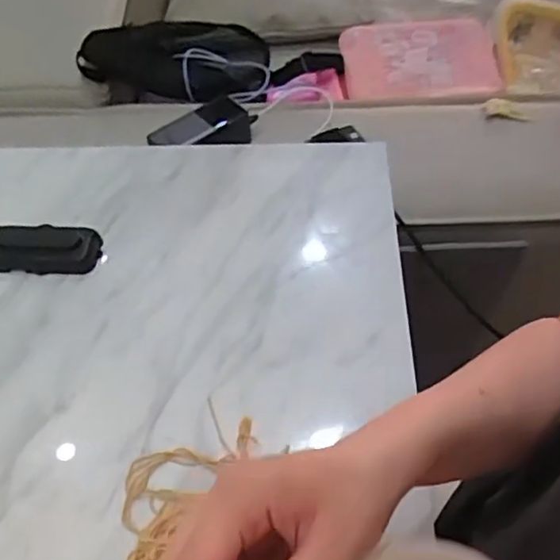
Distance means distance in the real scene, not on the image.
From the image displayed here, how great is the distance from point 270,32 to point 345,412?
0.848m

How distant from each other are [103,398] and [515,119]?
0.654 m

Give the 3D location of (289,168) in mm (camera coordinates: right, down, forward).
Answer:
(13, -120, 699)

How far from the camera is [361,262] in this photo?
648 mm

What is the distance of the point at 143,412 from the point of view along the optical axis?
0.551 meters

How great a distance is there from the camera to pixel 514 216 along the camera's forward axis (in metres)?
0.772

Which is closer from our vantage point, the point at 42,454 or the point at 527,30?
the point at 42,454

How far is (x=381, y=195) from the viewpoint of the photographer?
69.4 cm

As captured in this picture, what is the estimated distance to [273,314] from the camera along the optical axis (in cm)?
60.6

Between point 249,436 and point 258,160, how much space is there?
0.323 metres

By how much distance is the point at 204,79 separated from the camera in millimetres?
939

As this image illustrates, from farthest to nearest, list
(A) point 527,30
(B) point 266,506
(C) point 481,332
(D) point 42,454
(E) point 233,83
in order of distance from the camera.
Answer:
1. (A) point 527,30
2. (E) point 233,83
3. (C) point 481,332
4. (D) point 42,454
5. (B) point 266,506

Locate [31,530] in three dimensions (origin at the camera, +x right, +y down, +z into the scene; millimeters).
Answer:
(-201, 204, 499)

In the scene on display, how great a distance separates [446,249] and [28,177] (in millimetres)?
478

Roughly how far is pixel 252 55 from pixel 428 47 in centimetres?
28.3

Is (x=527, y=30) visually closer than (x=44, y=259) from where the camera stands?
No

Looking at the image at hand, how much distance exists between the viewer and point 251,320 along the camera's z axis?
603 mm

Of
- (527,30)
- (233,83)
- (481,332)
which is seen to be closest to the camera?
(481,332)

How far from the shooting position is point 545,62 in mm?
1120

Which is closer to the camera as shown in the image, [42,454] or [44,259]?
[42,454]

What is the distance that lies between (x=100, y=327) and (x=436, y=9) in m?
1.022

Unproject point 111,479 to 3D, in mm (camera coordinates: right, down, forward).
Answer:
(-140, 168, 514)

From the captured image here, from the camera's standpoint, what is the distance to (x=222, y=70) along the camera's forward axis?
928 mm
